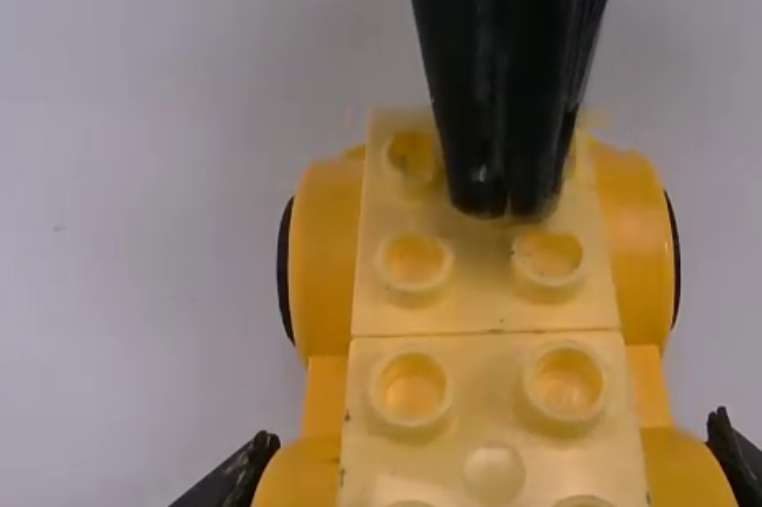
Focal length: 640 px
In the camera picture, the vertical way to aim at the taxi at (325,251) is up.
Right now, the brick at (482,294) is 33 millimetres from the gripper tips.
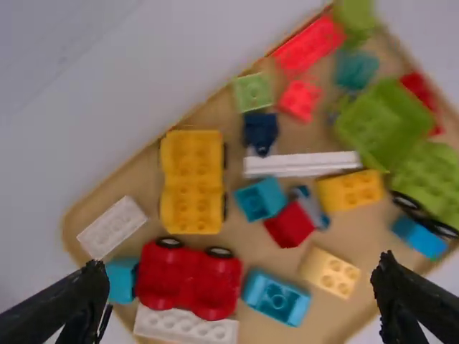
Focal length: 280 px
In the camera picture, the vertical way to aim at the teal block at (277,297) is down.
Right now, the deep yellow block at (350,189) is 205 millimetres from the gripper tips.
